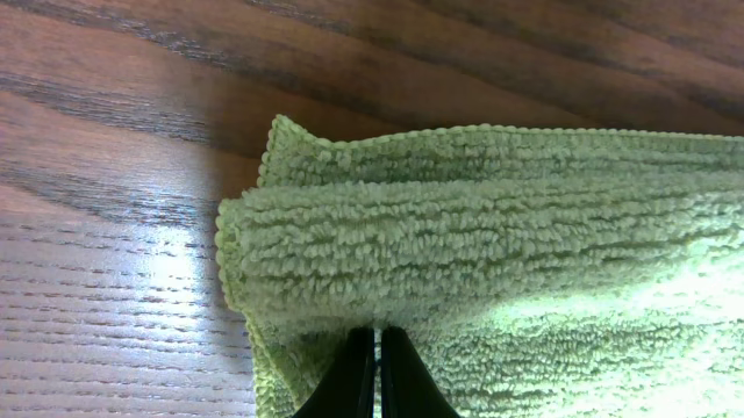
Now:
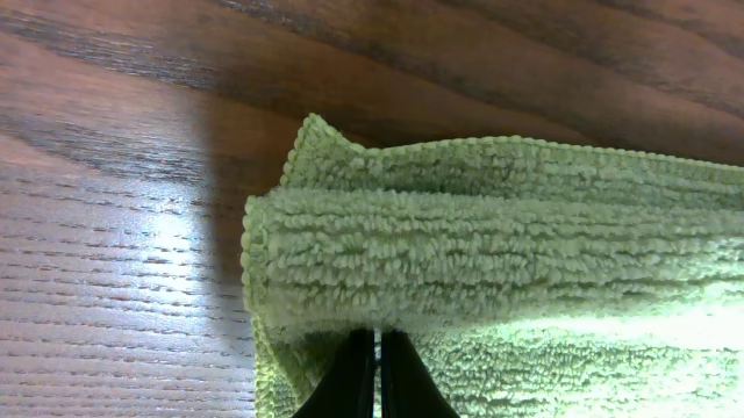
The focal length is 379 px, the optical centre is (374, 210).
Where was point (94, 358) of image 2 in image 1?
[90, 394]
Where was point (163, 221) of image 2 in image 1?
[158, 262]
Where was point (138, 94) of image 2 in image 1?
[136, 147]
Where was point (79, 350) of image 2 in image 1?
[75, 386]
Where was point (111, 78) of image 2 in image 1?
[110, 133]
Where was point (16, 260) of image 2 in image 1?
[18, 302]
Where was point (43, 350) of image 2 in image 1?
[40, 387]
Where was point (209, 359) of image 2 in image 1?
[202, 393]
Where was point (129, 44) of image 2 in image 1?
[128, 102]
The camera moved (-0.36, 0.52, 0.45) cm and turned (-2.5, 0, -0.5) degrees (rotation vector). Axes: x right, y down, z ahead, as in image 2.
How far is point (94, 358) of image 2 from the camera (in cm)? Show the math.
In image 1: (90, 394)
Lens distortion: small
Corrected for the turn = (90, 394) rotated by (2.5, 0, 0.5) degrees = (94, 372)
Disparity in y = 372 - 358 = 14 px
Pixels from centre = 372 - 210 = 162 px
Depth = (focal length * move down - pixels from centre * move ahead) / disparity = (379 * 0.52 - 162 * 0.45) / 14 = (197.08 - 72.9) / 14 = 124.18 / 14 = 8.9 cm
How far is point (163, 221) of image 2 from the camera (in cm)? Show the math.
In image 1: (158, 262)
Lens distortion: small
Corrected for the turn = (158, 262) rotated by (2.5, 0, 0.5) degrees = (159, 243)
Disparity in y = 243 - 221 = 22 px
Pixels from centre = 243 - 210 = 33 px
Depth = (focal length * move down - pixels from centre * move ahead) / disparity = (379 * 0.52 - 33 * 0.45) / 22 = (197.08 - 14.85) / 22 = 182.23 / 22 = 8.3 cm
